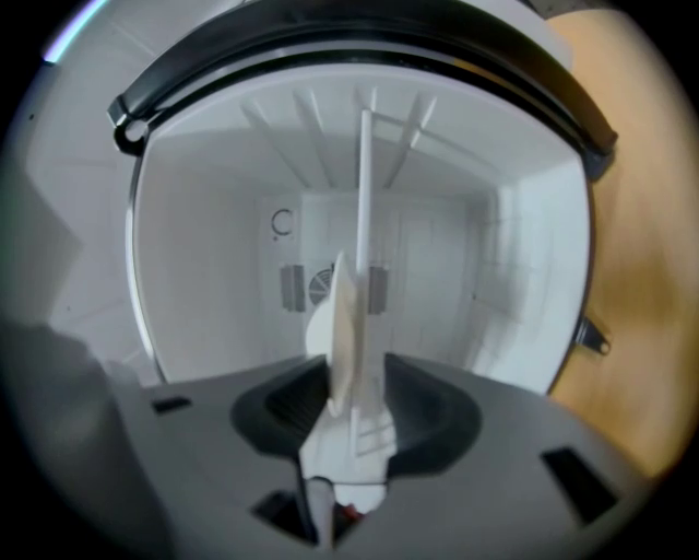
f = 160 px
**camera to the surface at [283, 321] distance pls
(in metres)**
Approx. 0.298 m.

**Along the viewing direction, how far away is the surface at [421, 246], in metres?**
Approx. 0.267 m.

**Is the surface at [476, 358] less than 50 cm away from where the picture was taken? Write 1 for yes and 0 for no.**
1

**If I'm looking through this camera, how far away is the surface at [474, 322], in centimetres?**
Approx. 23.6 cm.

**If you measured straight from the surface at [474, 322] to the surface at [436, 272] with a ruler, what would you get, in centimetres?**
Approx. 10.8 cm.

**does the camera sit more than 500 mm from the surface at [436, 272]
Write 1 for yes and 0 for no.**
0

